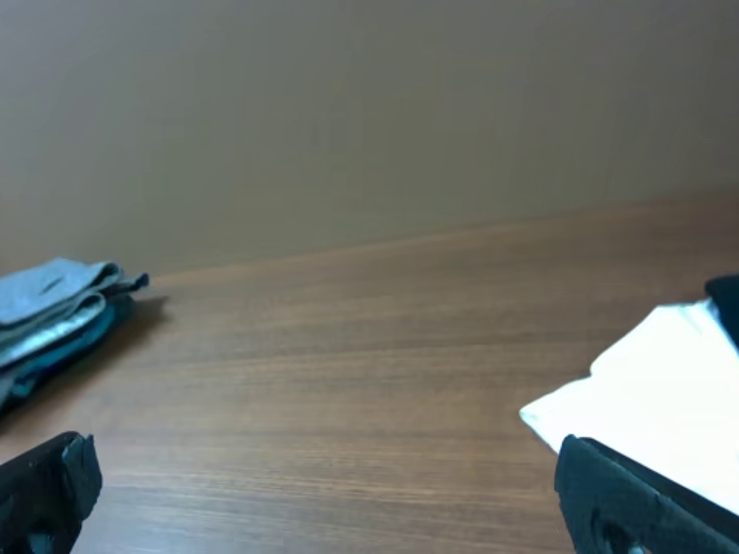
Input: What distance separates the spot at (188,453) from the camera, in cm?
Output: 37.9 cm
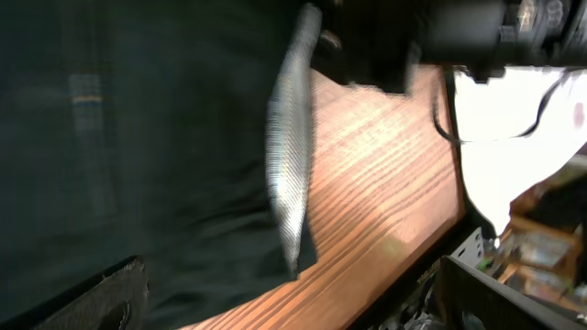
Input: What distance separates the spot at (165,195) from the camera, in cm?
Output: 20.8 cm
